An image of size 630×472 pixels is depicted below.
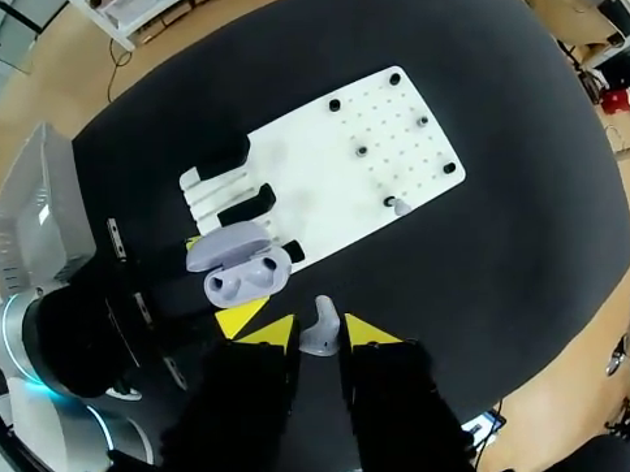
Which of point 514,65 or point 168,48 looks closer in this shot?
point 514,65

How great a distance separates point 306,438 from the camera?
302 mm

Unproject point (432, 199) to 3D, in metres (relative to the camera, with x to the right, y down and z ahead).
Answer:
(0.129, -0.039, 0.281)

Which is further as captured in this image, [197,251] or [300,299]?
[300,299]

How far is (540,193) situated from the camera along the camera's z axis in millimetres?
269

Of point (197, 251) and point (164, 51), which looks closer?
point (197, 251)

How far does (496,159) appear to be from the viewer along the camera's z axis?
27.3cm

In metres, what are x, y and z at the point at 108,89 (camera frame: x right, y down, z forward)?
(-1.225, -0.824, 1.094)

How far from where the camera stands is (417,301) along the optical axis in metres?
0.287

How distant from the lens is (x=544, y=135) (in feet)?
0.870

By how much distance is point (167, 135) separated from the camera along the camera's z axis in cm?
30.0

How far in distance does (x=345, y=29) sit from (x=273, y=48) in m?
0.096

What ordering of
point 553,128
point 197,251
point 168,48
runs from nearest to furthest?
point 197,251 → point 553,128 → point 168,48

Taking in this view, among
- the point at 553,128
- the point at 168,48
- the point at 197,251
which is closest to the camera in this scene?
the point at 197,251

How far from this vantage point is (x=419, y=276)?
28.5cm

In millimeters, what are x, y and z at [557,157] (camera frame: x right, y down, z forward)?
(343, -105, 265)

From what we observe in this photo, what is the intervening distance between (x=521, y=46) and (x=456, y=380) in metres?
0.507

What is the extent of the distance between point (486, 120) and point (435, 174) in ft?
0.365

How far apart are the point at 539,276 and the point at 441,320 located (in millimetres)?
156

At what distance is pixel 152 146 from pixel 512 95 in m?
0.488

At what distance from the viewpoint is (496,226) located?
0.907ft

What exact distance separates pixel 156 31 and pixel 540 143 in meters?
1.757

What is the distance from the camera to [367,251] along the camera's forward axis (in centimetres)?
28.8
